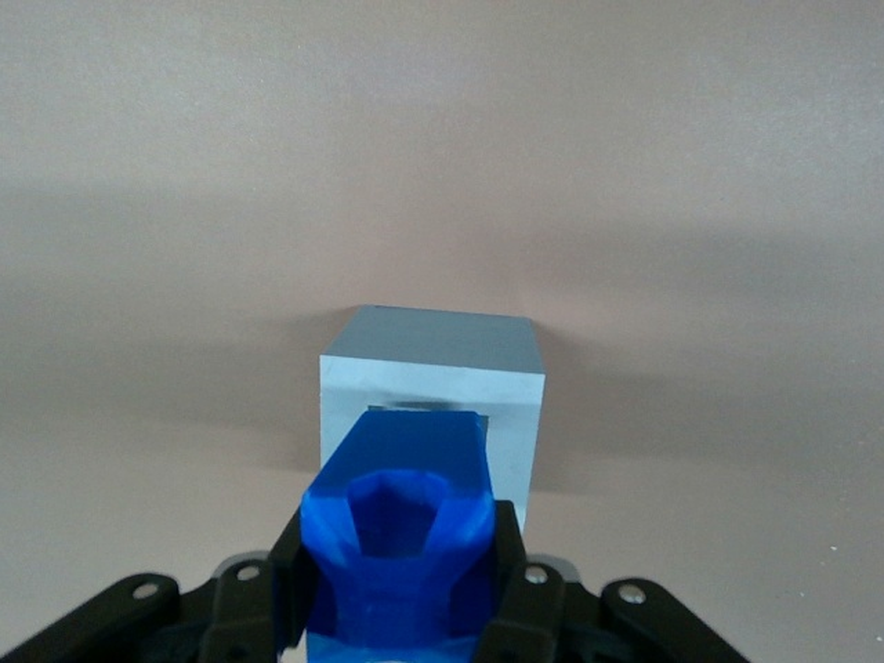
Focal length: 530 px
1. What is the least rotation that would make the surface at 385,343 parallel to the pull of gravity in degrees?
1
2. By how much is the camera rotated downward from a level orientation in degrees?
73
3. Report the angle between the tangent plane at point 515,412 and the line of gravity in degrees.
88
